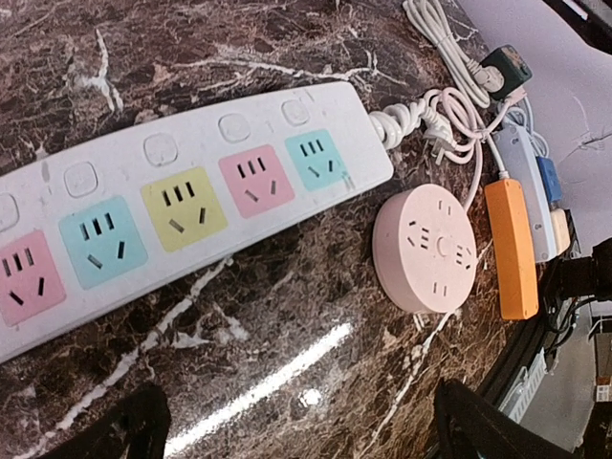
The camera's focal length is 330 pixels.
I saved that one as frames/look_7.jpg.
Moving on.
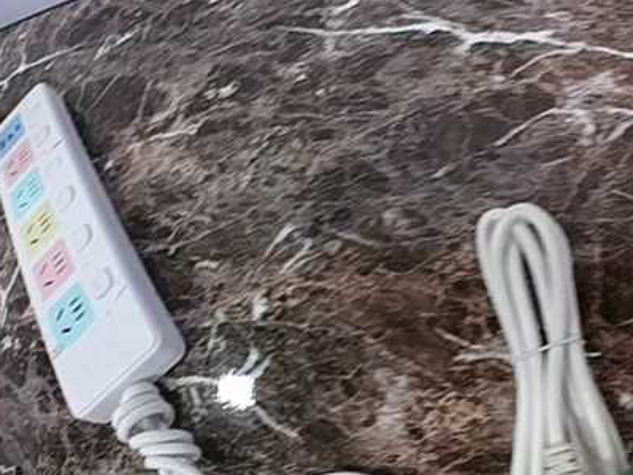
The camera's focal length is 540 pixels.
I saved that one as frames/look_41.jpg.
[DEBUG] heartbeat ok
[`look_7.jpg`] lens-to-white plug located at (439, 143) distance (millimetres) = 272
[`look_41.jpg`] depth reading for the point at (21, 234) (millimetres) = 361
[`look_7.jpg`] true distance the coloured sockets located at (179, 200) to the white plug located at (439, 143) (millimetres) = 231
